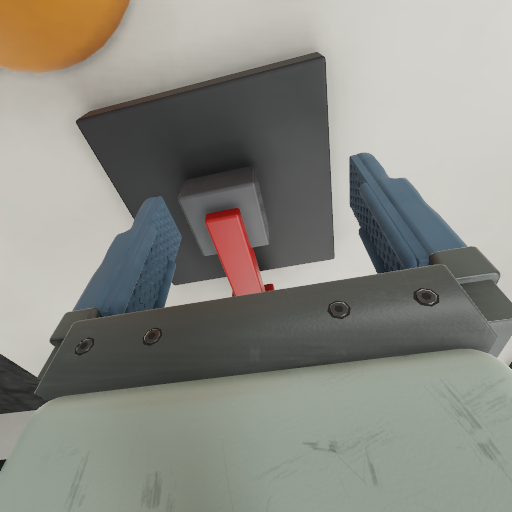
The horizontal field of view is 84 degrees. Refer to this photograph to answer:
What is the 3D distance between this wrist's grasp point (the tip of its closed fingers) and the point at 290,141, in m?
0.050

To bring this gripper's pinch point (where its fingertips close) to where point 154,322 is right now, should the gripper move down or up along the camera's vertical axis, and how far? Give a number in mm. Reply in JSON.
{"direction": "down", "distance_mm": 46}

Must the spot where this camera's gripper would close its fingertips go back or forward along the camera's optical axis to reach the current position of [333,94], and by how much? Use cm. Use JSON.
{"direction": "forward", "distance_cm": 2.4}

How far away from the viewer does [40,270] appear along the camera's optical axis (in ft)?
0.880

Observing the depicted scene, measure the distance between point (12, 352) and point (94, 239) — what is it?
248 millimetres

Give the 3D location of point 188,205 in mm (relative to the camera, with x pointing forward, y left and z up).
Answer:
(173, 41, 31)

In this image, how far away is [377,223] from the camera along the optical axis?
0.109 metres

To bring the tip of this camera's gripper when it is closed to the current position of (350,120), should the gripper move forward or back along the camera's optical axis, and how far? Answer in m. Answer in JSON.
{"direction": "forward", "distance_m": 0.034}

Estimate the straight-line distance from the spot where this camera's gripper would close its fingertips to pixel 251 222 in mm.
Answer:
32

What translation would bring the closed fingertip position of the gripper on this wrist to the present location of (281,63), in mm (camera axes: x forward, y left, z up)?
(4, -13, 75)

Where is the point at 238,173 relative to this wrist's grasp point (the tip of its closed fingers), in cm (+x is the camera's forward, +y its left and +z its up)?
(2.6, 1.1, 2.2)

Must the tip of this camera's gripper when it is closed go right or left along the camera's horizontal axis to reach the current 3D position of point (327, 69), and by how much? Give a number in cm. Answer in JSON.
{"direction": "right", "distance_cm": 4.1}

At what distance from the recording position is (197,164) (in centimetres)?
18.1

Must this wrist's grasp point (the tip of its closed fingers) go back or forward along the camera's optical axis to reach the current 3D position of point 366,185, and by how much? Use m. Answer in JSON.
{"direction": "back", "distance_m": 0.037}

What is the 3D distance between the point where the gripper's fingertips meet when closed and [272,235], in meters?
0.072

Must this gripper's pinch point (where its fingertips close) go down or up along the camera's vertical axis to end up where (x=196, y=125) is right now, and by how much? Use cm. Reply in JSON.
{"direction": "up", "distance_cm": 4.7}

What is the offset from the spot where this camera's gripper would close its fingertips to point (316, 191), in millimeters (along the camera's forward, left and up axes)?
(45, -41, 15)

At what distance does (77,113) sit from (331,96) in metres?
0.159

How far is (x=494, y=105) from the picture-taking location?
180mm

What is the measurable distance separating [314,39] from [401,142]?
0.088 metres
